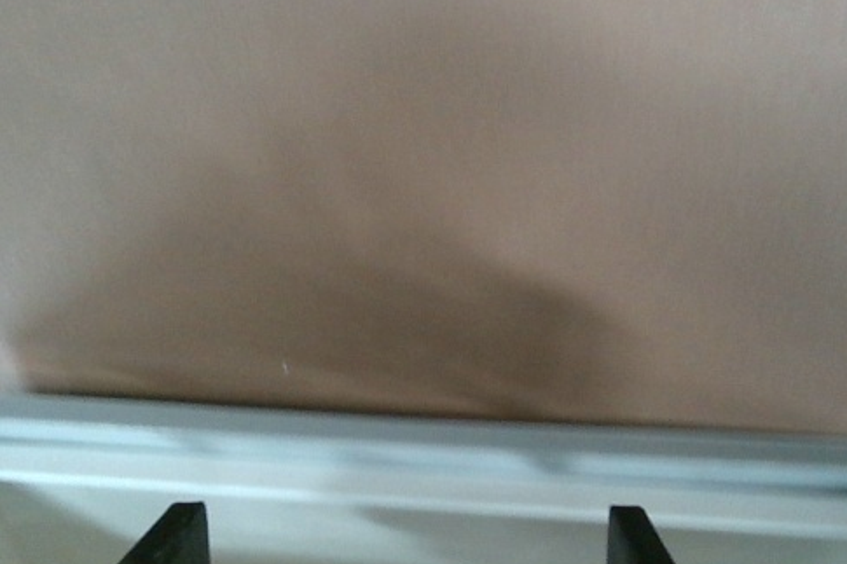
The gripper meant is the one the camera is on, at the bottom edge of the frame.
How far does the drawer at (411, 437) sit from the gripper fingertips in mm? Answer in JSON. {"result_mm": 28}
